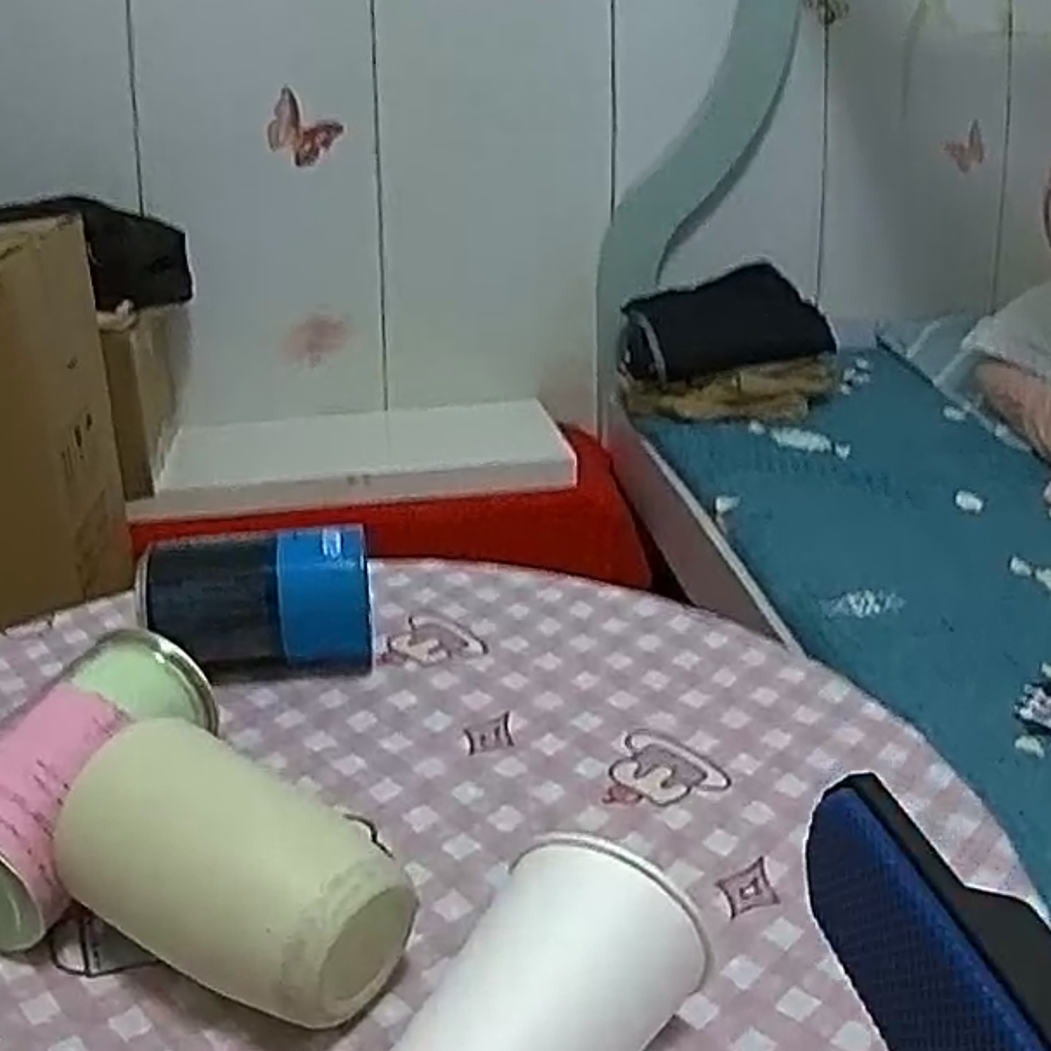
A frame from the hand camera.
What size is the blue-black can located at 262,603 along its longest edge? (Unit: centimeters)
Probably 11.1 centimeters.
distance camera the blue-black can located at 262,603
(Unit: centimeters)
The depth is 50.6 centimeters.
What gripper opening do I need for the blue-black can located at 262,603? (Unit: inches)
About 2.7 inches across.
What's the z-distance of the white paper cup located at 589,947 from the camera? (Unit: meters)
Around 0.272 meters.
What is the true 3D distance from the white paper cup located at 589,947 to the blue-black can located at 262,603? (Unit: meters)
0.269 meters
